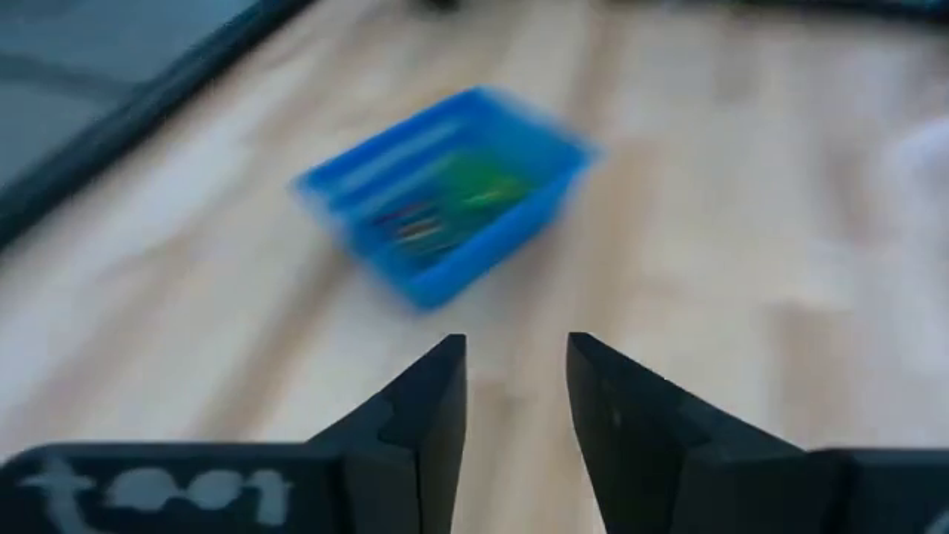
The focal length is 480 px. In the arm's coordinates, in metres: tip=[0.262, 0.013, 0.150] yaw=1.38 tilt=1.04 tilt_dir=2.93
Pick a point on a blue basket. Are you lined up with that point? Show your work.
Blue basket: at (479, 120)
Where the gripper would land if lowered straight down: (491, 521)
Error right in the image ≈ -0.006 m
Error up in the image ≈ 0.272 m
Image right, in the arm's axes = (cos(yaw), sin(yaw)) = (cos(1.38), sin(1.38)) = (0.190, 0.982)
Image up, in the arm's axes = (-sin(yaw), cos(yaw)) = (-0.982, 0.190)
Move = error right × image right + error up × image up = -0.006 × (0.190, 0.982) + 0.272 × (-0.982, 0.190) = (-0.268, 0.046) m
New position = tip + move = (0.262, 0.013) + (-0.268, 0.046) = (-0.006, 0.059) m
Length of the move = √((-0.268)² + 0.046²) = 0.272 m
Lined up (within 0.02 m)? 0.272 ≥ 0.02, so no
